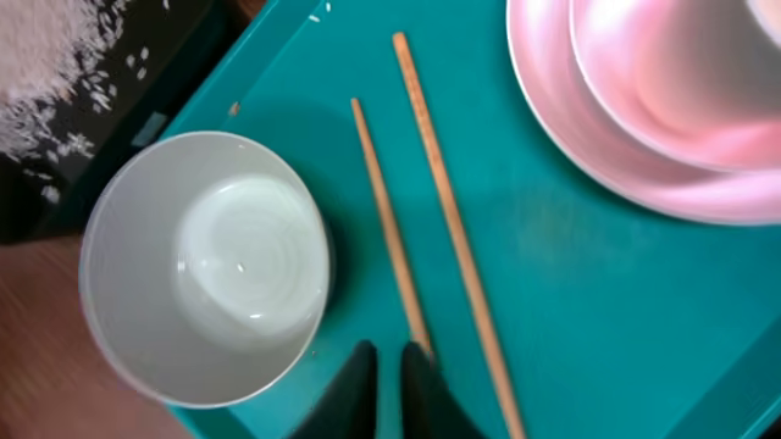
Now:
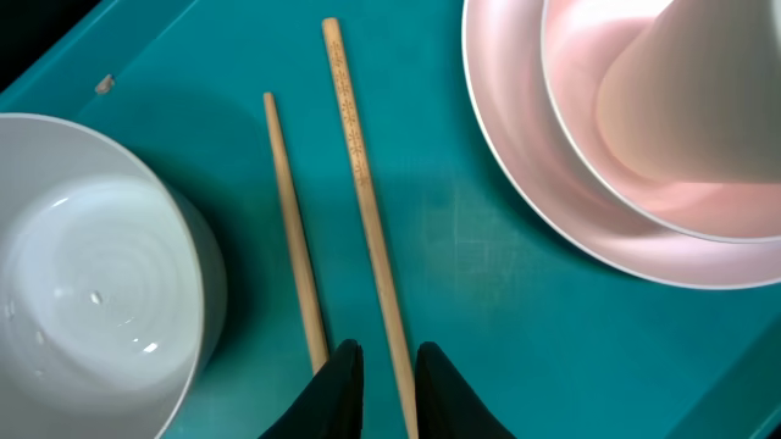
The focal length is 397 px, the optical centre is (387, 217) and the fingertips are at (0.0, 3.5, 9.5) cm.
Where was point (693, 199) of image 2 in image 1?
[739, 145]
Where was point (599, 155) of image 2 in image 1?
[644, 119]
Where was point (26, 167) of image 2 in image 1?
[196, 169]
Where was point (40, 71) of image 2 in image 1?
[196, 102]
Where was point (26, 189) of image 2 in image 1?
[193, 186]
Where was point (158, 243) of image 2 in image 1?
[283, 224]
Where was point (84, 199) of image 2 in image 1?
[231, 192]
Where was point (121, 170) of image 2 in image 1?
[261, 168]
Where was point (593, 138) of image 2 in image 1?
[635, 105]
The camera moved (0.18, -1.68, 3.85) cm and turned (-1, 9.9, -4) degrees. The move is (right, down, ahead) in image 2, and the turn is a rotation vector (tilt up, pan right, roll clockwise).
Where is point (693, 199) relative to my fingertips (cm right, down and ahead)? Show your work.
Match in image 1: (739, 145)
Lens distortion: small
With the camera's turn undone = (739, 145) rotated by (1, -9.9, 4) degrees = (636, 167)
Disparity in x = 636 - 693 = -57 px
Pixels from centre = 636 - 387 = 249 px
Depth = (focal length * move right - pixels from centre * move ahead) / disparity = (397 * 0.18 - 249 * 3.85) / (-57) = (71.46 - 958.65) / (-57) = -887.19 / (-57) = 15.6 cm
Right of the camera ~ 12.2 cm
Down from the camera ~ -0.7 cm
From the fingertips = (right, down, depth) - fingertips = (12.2, -0.7, 15.6) - (0.0, 3.5, 9.5) = (12.2, -4.2, 6.1) cm
Would the fingertips close on that exact spot? no
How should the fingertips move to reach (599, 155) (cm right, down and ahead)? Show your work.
Match in image 1: (644, 119)
Lens distortion: small
With the camera's turn undone = (644, 119) rotated by (1, -9.9, 4) degrees = (562, 135)
Disparity in x = 562 - 599 = -37 px
Pixels from centre = 562 - 387 = 175 px
Depth = (focal length * move right - pixels from centre * move ahead) / disparity = (397 * 0.18 - 175 * 3.85) / (-37) = (71.46 - 673.75) / (-37) = -602.29 / (-37) = 16.3 cm
Right of the camera = (x - centre x) * depth / focal length = (599 - 387) * 16.3 / 397 = 8.7 cm
Down from the camera = (y - centre y) * depth / focal length = (155 - 217) * 16.3 / 397 = -2.5 cm
From the fingertips = (right, down, depth) - fingertips = (8.7, -2.5, 16.3) - (0.0, 3.5, 9.5) = (8.7, -6.0, 6.8) cm
Would the fingertips close on that exact spot? no
